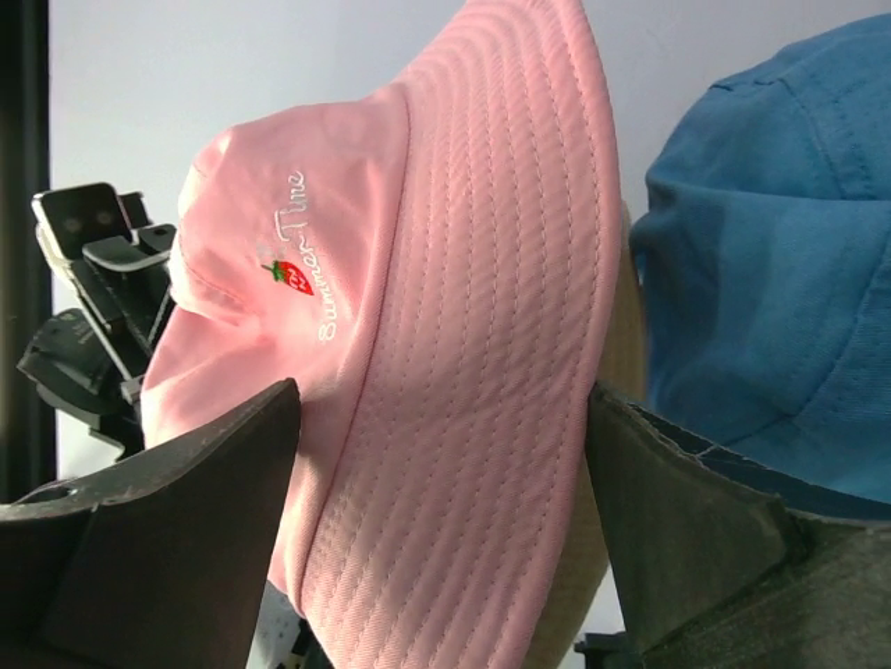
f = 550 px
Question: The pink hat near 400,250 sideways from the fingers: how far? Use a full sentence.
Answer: Taken left-right from the claw, the pink hat near 400,250 is located 0.011 m to the left.

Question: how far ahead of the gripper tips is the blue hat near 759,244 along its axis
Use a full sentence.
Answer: For the fingertips to be even with the blue hat near 759,244, the arm must advance 0.024 m.

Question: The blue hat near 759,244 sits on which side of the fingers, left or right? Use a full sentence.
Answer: The side of the gripper that the blue hat near 759,244 is on is the right.

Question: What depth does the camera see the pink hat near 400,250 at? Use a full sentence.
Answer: The distance from the camera to the pink hat near 400,250 is 0.152 m.

